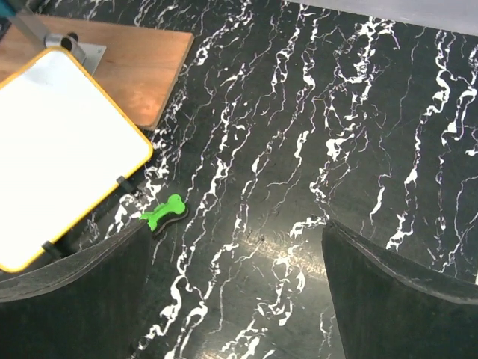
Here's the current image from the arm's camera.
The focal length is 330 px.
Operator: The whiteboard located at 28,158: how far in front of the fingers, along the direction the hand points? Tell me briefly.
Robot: 25.2cm from the fingertips.
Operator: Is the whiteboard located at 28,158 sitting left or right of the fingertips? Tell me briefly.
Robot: My answer: left.
